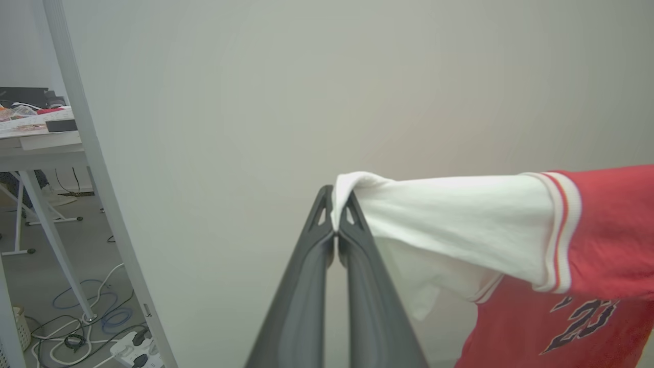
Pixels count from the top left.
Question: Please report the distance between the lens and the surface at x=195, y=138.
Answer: 371mm.

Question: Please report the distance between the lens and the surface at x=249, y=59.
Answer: 340mm.

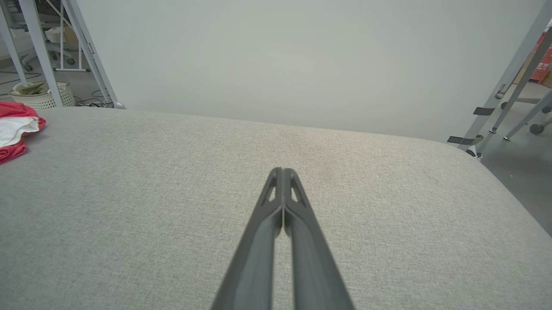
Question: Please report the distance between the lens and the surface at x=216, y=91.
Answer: 673mm.

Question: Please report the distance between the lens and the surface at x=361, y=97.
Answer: 578mm.

